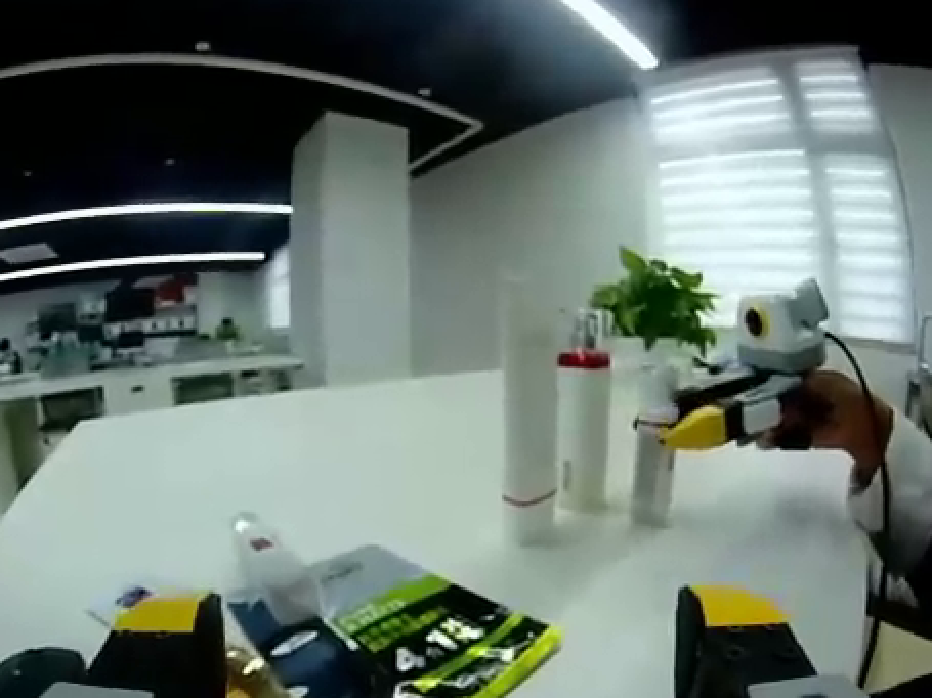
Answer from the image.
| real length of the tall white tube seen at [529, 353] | 16.0 centimeters |
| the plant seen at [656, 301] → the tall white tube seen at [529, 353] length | 86.7 centimeters |
